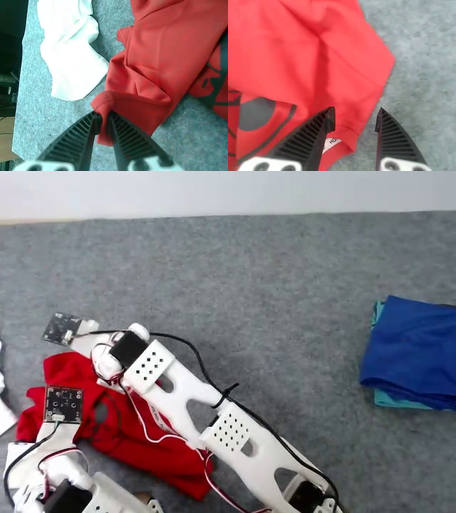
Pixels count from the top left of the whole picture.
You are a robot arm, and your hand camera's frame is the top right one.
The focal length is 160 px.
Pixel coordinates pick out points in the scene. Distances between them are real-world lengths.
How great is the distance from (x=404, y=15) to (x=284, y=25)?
117 mm

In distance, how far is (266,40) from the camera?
0.400 ft

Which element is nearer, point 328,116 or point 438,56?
point 328,116

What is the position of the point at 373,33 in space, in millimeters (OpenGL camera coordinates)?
(29, 53, -162)

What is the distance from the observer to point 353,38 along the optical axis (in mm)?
160

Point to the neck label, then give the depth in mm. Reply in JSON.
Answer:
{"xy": [331, 143], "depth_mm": 166}

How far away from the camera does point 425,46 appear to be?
170 mm

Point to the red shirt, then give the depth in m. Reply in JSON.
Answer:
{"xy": [299, 46], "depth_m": 0.132}

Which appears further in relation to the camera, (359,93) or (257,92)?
(359,93)

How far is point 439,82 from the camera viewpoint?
0.576 feet

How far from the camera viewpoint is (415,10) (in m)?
0.166

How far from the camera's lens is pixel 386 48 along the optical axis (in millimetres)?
165

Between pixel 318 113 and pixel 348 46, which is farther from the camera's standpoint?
pixel 348 46

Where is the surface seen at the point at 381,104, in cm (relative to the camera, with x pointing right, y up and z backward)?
(3.9, -2.0, -17.1)

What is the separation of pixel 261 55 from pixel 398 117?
0.143 m

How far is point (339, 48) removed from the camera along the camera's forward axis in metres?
0.159

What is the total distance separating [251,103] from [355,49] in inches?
4.12

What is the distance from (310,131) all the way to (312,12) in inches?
3.98

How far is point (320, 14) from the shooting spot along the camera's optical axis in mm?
143
